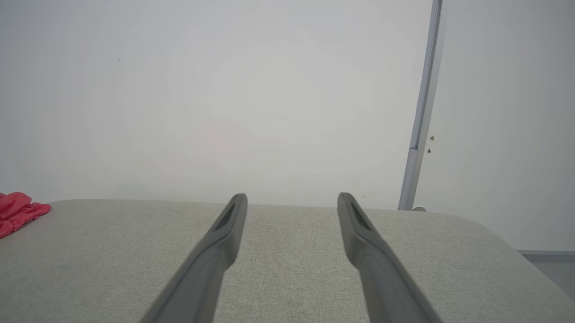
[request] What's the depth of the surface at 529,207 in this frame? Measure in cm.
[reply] 68.2 cm
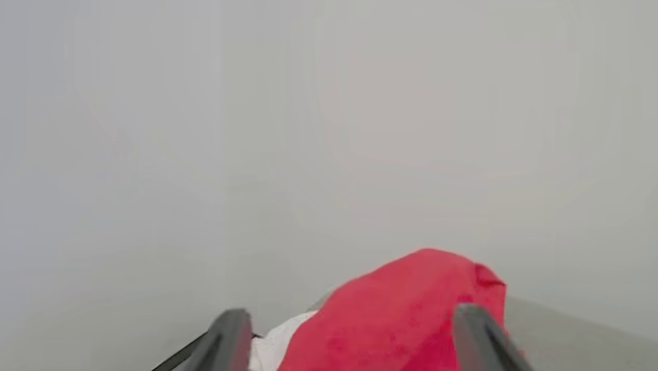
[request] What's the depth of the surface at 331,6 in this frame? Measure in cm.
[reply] 65.8 cm
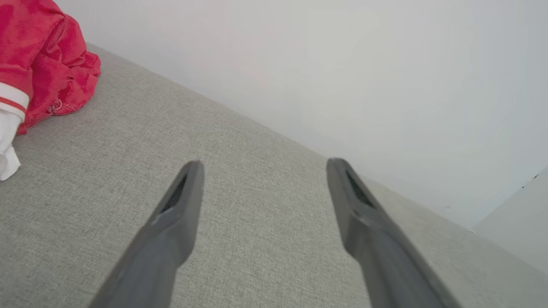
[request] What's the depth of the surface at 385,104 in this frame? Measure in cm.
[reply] 62.2 cm
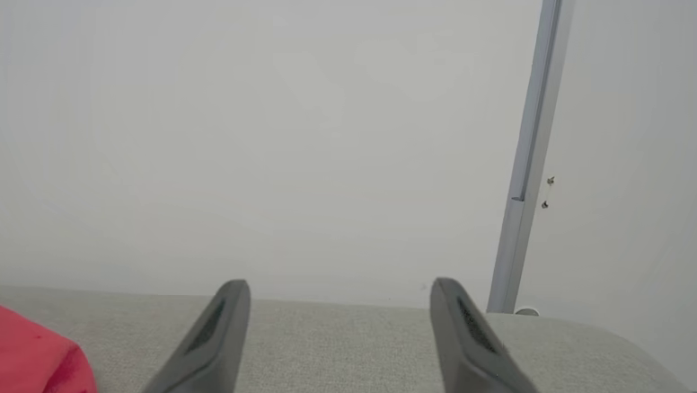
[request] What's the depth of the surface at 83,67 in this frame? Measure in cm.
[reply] 58.3 cm
